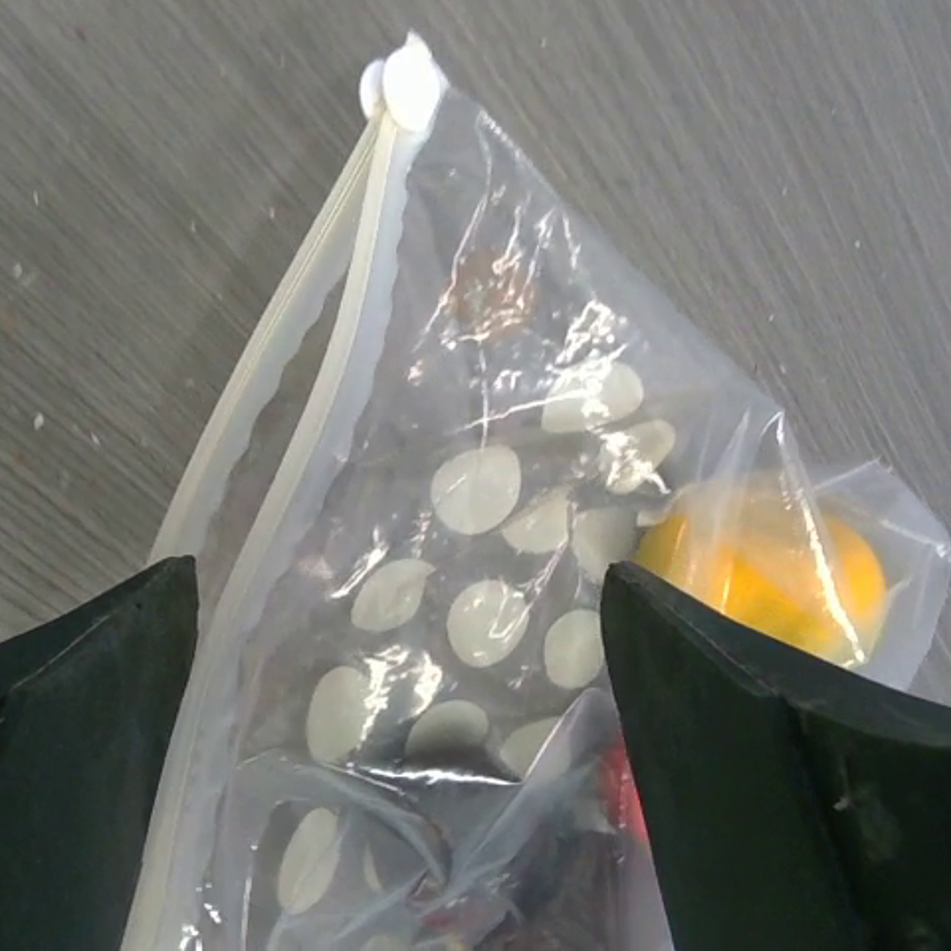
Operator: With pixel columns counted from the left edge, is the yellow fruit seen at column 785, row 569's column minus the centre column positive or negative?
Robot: Positive
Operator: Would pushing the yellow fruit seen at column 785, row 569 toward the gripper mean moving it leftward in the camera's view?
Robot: Yes
